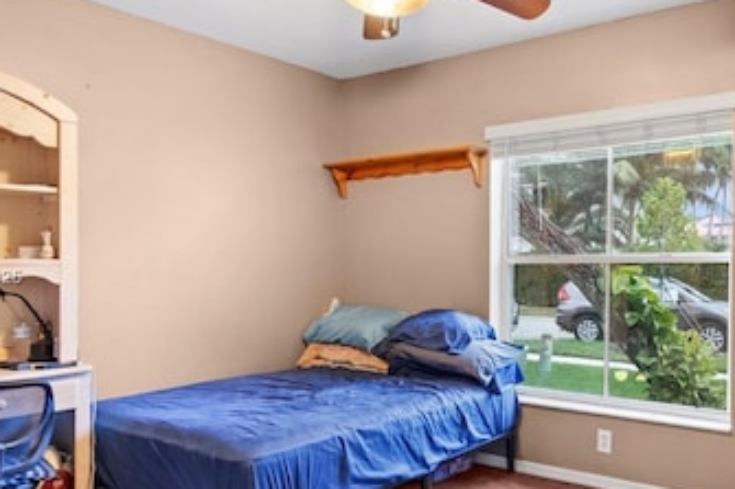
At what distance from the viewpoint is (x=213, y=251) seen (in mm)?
4051

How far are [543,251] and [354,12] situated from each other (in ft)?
5.69

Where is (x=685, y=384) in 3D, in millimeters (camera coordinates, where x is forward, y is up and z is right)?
(3347, -759, 1723)

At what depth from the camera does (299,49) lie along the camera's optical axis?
13.7 ft

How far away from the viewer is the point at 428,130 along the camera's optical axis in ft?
14.2

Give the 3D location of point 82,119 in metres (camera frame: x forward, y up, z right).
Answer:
(3.50, 0.61, -1.39)

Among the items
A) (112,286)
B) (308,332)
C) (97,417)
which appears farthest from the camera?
(308,332)

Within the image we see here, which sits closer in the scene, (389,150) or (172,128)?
(172,128)

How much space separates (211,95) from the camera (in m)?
4.05

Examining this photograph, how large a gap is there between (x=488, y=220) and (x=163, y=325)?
197 cm

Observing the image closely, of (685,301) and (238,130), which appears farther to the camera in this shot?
(238,130)

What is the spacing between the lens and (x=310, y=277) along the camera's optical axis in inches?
181

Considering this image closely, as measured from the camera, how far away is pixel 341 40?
3.99 meters

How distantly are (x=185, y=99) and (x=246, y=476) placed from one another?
7.75 feet

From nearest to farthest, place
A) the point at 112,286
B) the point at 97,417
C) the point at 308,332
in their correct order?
the point at 97,417 < the point at 112,286 < the point at 308,332

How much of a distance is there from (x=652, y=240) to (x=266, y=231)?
237 cm

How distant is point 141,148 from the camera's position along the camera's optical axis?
3.72 m

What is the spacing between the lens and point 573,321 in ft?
12.5

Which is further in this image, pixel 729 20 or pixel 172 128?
pixel 172 128

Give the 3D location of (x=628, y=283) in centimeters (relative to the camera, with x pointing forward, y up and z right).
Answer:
(356, -22, 148)

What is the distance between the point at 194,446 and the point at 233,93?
92.3 inches

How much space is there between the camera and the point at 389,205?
4.55 metres

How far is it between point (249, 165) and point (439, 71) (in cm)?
136
